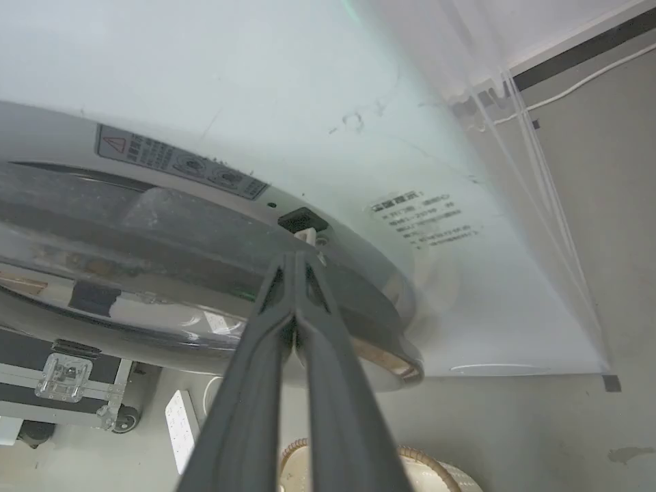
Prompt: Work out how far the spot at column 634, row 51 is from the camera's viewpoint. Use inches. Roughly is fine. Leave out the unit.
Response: 24

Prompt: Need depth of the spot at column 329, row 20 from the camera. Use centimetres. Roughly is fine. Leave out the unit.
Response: 8

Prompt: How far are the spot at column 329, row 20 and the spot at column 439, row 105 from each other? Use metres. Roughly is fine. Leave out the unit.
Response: 0.04

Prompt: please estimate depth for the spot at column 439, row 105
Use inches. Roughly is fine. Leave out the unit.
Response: 4

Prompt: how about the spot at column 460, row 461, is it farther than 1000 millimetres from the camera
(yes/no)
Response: no

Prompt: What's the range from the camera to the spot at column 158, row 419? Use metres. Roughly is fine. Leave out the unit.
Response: 1.06

